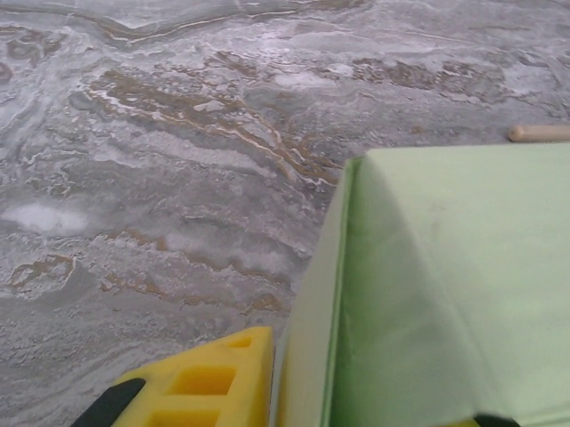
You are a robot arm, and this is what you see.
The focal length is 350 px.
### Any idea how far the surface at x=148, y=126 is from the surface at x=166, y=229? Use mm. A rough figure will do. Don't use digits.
sixty-two millimetres

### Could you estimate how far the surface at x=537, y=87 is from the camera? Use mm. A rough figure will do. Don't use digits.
two hundred fifty-seven millimetres

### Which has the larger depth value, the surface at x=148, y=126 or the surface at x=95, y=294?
the surface at x=148, y=126

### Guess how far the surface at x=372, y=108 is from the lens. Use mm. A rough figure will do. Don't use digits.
two hundred fifteen millimetres

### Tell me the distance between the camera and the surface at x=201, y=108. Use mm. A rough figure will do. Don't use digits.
one hundred ninety-three millimetres

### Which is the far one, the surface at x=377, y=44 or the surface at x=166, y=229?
the surface at x=377, y=44

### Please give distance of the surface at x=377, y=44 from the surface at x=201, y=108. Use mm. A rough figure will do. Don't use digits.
one hundred forty-four millimetres

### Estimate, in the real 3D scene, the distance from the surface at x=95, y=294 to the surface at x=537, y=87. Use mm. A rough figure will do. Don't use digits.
three hundred thirteen millimetres

